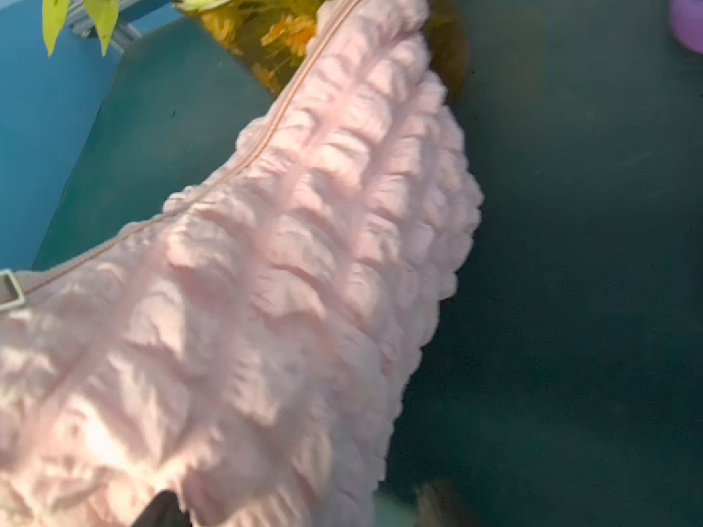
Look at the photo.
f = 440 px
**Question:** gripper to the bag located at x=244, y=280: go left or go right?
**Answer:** left

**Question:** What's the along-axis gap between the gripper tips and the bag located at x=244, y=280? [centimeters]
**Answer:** 6.4

